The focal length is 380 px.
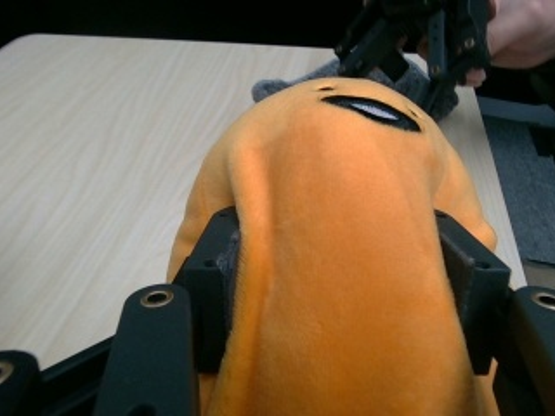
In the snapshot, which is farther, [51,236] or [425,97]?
[51,236]

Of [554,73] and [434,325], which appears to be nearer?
[434,325]

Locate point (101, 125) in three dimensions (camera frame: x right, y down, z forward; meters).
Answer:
(-0.175, -0.082, 0.383)

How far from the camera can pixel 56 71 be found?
0.468 m

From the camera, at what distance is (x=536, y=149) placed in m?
1.300

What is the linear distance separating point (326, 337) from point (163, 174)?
28.4 cm

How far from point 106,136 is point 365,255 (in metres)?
0.356

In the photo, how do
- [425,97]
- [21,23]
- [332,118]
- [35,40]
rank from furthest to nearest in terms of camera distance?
[21,23] > [35,40] > [425,97] > [332,118]

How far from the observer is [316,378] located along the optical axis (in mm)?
71

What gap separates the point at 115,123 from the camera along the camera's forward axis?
1.264ft

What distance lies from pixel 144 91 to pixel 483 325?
0.427 meters

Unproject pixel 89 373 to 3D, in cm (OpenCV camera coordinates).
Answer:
(-3.3, 2.9, 6.8)

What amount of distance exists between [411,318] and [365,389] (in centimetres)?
1.6

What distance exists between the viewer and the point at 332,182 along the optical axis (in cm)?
8.3

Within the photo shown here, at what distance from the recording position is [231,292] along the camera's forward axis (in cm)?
8.0

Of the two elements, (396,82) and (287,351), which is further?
(396,82)

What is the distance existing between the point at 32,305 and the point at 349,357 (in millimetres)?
252

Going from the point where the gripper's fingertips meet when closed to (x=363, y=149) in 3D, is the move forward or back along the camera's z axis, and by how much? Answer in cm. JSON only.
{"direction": "back", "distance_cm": 2.7}

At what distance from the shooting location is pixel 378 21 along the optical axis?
0.871ft

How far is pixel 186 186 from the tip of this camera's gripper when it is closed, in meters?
0.226

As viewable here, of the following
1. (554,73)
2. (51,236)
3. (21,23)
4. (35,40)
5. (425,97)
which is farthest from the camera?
(21,23)

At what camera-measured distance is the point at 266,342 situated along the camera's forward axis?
0.252 ft

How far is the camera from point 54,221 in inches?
11.82

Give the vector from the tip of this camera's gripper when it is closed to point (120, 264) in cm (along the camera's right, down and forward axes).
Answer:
(-12.5, 3.2, 15.6)

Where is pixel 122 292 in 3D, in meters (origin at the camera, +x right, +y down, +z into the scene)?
(-0.102, 0.056, 0.254)

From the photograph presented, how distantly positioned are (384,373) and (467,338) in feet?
0.070

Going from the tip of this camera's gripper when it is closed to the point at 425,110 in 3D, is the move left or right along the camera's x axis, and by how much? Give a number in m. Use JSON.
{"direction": "right", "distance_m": 0.078}
